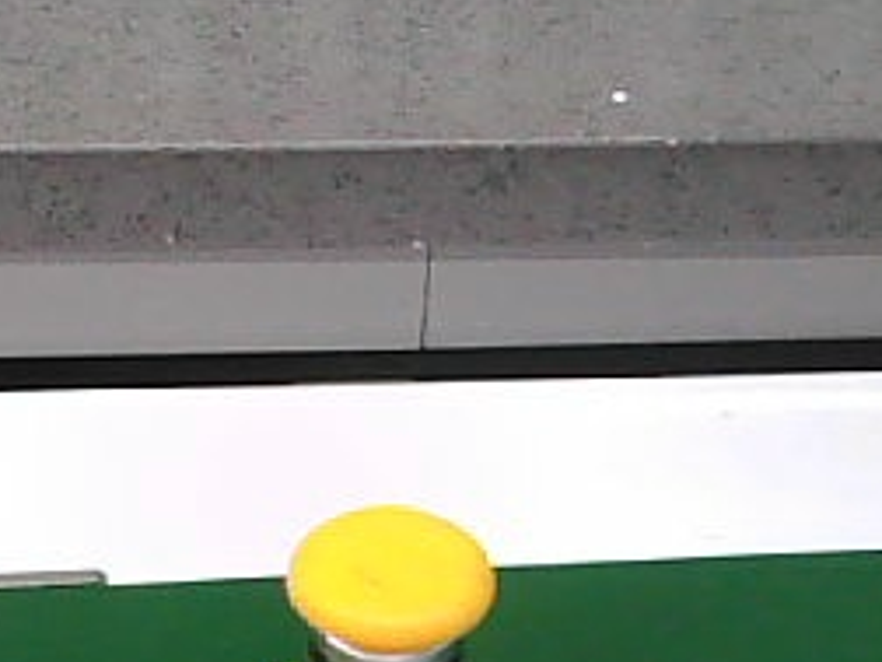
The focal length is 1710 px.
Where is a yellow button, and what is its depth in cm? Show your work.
Pixel: (386, 579)
Endpoints: (288, 579), (495, 579)
Size in the image = 495 − 288 = 207 px
Physical size ≈ 4.0 cm
Distance from the camera = focal length × physical size ÷ size in the image = 1710 × 4.0 ÷ 207 = 33.0 cm
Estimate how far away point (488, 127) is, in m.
0.56
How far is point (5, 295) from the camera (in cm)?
59.5
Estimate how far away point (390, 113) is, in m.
0.57
